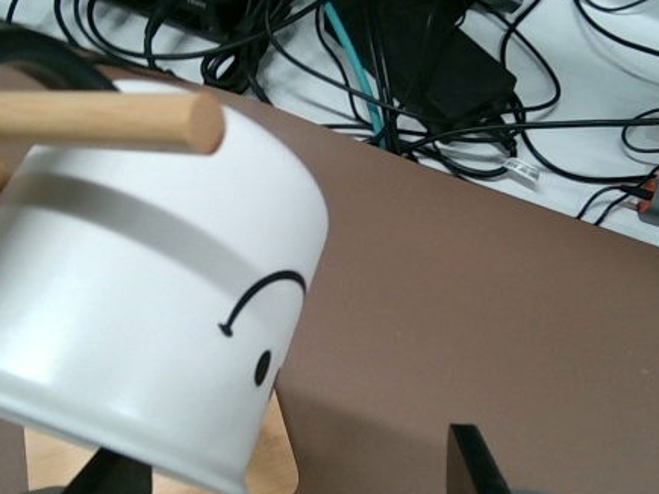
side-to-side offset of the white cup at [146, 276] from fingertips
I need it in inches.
Left: 1.2 inches
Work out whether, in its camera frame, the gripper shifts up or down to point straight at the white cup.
Up
